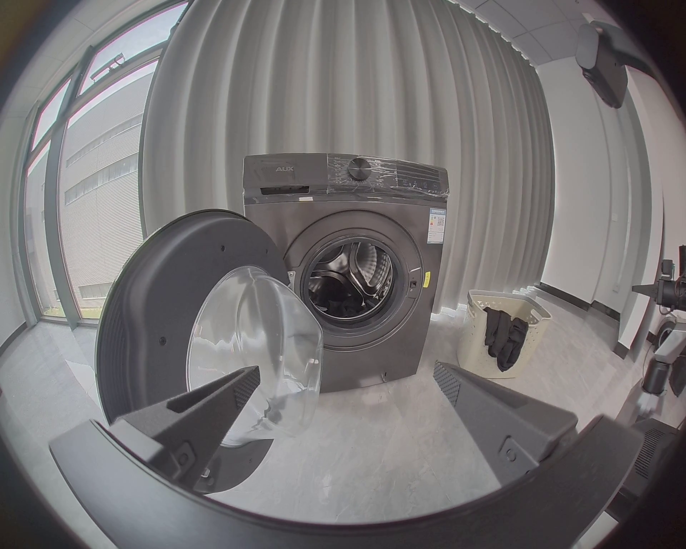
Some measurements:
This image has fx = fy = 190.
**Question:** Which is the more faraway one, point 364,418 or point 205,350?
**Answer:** point 364,418

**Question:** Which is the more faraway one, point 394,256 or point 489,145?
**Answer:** point 489,145

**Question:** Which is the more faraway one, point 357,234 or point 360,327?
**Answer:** point 360,327

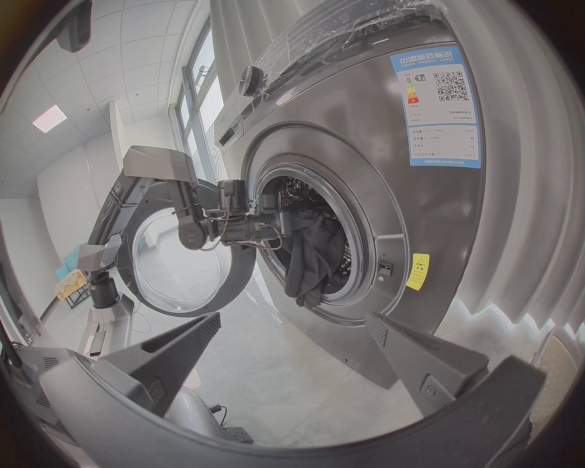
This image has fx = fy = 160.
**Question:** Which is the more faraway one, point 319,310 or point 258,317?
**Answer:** point 258,317

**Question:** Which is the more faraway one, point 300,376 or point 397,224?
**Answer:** point 300,376

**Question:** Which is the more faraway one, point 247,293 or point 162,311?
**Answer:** point 247,293

